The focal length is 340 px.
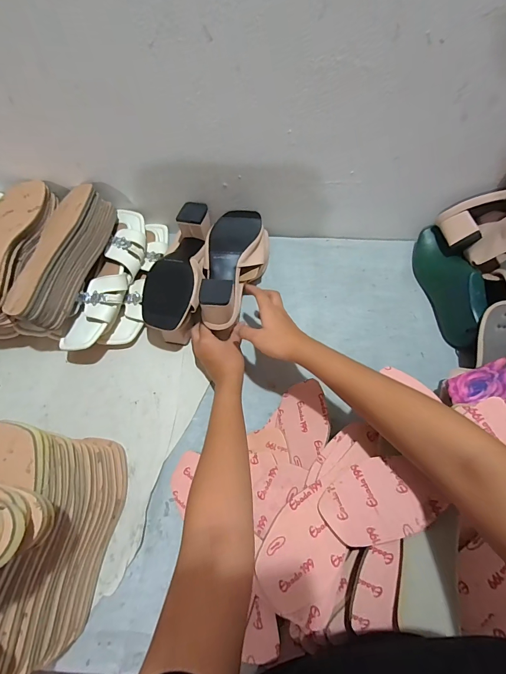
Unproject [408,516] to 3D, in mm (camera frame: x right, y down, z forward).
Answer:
(170, 196, 372)

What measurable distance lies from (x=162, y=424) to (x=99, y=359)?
0.164m

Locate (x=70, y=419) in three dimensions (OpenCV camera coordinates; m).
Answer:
(-0.294, 0.133, 0.549)

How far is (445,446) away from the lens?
1.012 feet

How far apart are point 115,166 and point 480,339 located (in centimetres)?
63.7

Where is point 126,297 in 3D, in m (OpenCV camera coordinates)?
(-0.221, -0.068, 0.594)

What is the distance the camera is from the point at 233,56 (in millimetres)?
393

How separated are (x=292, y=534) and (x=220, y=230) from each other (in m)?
0.459

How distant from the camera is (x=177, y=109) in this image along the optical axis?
46.4 centimetres

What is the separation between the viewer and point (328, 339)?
59.7 centimetres

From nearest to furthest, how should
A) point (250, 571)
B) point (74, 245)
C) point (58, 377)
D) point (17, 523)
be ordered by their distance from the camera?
1. point (17, 523)
2. point (250, 571)
3. point (74, 245)
4. point (58, 377)

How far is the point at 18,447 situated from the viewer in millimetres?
344

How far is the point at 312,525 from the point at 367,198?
0.508 meters

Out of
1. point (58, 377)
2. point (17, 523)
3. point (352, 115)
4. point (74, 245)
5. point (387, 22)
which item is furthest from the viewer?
point (58, 377)

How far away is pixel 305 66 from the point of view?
1.289 feet

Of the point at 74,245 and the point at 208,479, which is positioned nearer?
the point at 208,479

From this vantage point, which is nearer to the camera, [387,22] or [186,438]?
[387,22]

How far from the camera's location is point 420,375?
0.570 m

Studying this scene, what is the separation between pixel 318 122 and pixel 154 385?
460 millimetres

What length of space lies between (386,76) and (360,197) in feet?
0.625

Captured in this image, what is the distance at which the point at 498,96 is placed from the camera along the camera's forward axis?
0.414m

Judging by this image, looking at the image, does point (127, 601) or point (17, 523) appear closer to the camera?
point (17, 523)

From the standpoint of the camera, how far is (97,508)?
1.422ft
